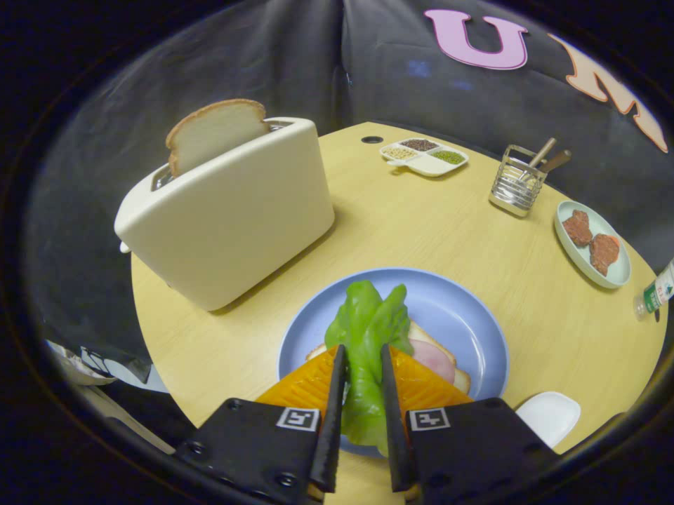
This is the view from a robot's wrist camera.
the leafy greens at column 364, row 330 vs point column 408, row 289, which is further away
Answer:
point column 408, row 289
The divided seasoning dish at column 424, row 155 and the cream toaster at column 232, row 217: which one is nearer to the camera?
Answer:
the cream toaster
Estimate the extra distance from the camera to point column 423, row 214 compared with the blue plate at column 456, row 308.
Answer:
about 12.4 cm
